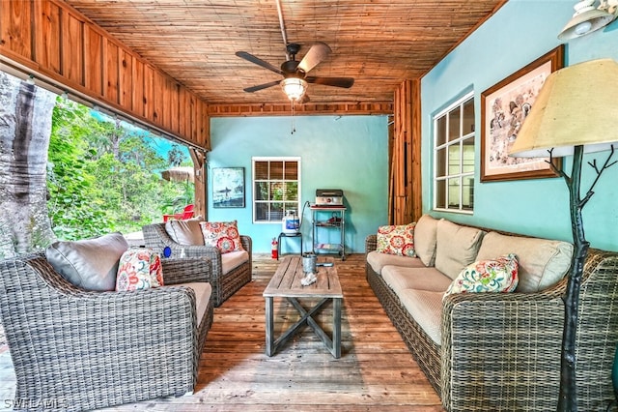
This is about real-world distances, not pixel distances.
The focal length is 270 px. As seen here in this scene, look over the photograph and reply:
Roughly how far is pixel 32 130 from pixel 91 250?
1753 mm

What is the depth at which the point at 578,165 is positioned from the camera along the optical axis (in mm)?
1012

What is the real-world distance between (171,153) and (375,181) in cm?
442

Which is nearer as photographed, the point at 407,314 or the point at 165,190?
the point at 407,314

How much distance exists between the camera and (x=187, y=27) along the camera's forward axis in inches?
108

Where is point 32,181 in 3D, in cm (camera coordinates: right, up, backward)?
(-254, 23, -251)

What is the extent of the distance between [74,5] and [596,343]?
4.37 metres

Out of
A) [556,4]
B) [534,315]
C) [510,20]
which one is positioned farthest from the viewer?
[510,20]

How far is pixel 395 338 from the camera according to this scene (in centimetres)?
230

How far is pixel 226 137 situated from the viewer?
5.55 meters

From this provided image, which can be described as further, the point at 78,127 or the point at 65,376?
the point at 78,127

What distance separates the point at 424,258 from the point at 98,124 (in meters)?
5.14

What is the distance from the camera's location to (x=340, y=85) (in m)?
3.05

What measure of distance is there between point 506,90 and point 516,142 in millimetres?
1670

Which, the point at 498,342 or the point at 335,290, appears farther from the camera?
the point at 335,290

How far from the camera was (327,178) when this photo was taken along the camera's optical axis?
218 inches

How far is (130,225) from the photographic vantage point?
16.5ft

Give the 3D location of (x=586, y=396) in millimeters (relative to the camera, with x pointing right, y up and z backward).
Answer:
(1444, -987, -1423)

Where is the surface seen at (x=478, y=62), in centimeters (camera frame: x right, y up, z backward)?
(169, 143, -272)

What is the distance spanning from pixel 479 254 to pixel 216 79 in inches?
160

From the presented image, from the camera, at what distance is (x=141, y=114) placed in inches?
131

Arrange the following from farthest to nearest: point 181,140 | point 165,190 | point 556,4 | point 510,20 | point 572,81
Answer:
point 165,190, point 181,140, point 510,20, point 556,4, point 572,81

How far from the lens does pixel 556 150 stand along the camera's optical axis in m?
1.31
